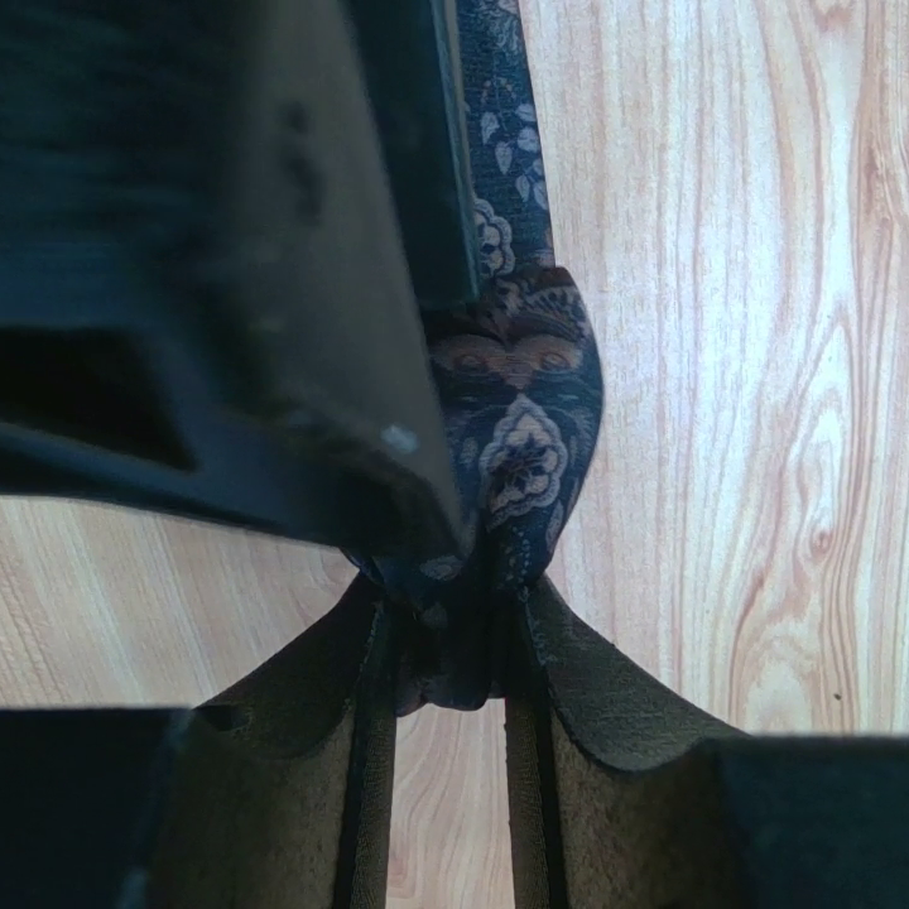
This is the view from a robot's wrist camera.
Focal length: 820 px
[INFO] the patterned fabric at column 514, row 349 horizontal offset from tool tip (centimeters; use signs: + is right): 0.8
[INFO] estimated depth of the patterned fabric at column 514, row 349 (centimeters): 11.1
